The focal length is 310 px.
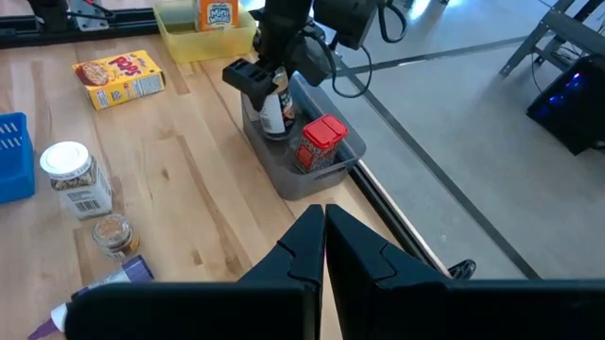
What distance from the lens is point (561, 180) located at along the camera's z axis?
78.25 inches

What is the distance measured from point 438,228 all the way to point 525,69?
2192mm

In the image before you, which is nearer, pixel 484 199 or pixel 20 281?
pixel 20 281

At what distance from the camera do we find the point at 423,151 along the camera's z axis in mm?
1895

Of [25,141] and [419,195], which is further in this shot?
[419,195]

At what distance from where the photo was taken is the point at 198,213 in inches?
17.27

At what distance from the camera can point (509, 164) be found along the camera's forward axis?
78.07 inches

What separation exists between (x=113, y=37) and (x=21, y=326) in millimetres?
538

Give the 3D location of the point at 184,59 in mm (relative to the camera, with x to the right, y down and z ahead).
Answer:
(-232, -222, 615)

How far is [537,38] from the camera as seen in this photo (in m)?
2.33

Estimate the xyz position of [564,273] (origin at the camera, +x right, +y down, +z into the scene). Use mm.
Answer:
(1355, 533, 1560)

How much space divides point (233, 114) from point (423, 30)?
2.90 m

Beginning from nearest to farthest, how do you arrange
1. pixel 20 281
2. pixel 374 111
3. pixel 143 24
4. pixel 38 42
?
1. pixel 20 281
2. pixel 38 42
3. pixel 143 24
4. pixel 374 111

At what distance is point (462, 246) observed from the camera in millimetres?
1533

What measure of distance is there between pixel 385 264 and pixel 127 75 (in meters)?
0.57

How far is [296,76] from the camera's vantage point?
1.821 feet

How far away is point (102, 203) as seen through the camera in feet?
1.27
